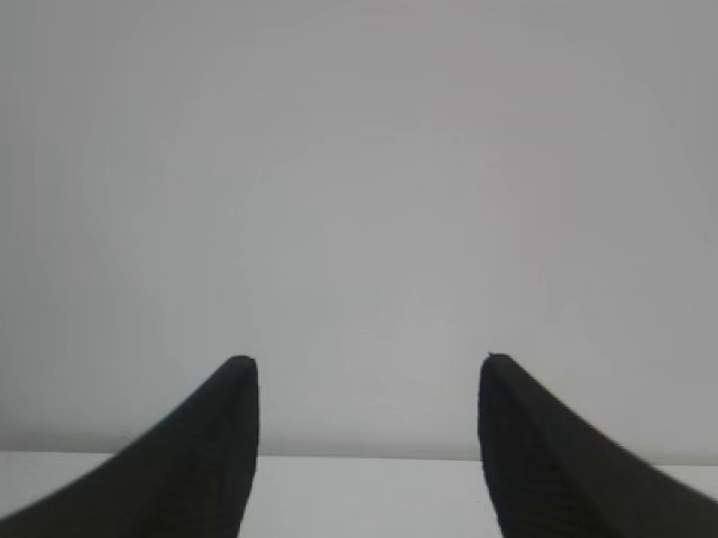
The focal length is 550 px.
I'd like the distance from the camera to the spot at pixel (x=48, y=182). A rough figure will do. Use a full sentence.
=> The camera sees the spot at pixel (x=48, y=182) at a depth of 54 centimeters.
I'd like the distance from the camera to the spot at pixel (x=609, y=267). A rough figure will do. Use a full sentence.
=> The camera sees the spot at pixel (x=609, y=267) at a depth of 59 centimeters.
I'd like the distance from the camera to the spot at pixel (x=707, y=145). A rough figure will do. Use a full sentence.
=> The camera sees the spot at pixel (x=707, y=145) at a depth of 55 centimeters.
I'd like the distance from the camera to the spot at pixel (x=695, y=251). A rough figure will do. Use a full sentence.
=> The camera sees the spot at pixel (x=695, y=251) at a depth of 59 centimeters.
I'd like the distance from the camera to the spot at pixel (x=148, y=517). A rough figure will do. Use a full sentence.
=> The camera sees the spot at pixel (x=148, y=517) at a depth of 7 centimeters.
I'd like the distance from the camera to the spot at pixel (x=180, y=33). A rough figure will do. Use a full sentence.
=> The camera sees the spot at pixel (x=180, y=33) at a depth of 49 centimeters.
